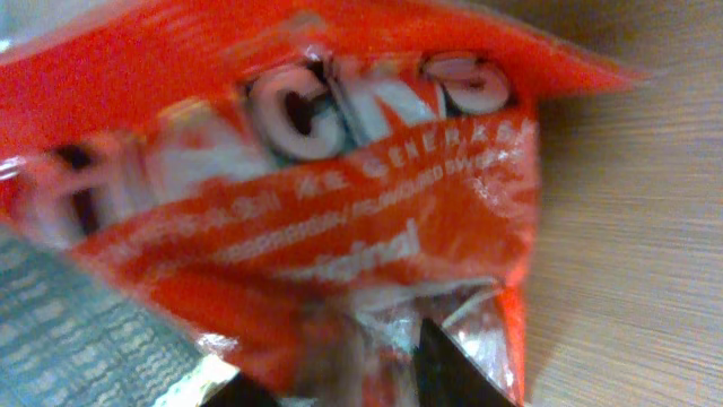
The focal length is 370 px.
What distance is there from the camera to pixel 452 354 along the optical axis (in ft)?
0.235

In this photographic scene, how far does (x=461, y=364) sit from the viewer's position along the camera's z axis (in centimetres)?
6.8
